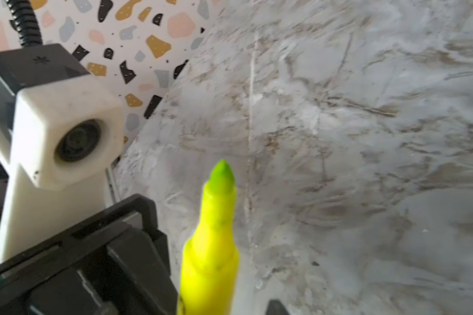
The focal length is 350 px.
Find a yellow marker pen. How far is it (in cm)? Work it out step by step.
Pixel: (209, 269)
Edges: (179, 293), (232, 299)
Apparent size = √((232 - 179)² + (299 - 293)²) = 53 px
True size ≈ 1.4 cm
Depth = focal length · true size / apparent size = 350 · 1.4 / 53 = 9.2 cm
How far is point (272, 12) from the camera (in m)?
0.545
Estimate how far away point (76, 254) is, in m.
0.147
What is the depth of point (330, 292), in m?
0.282
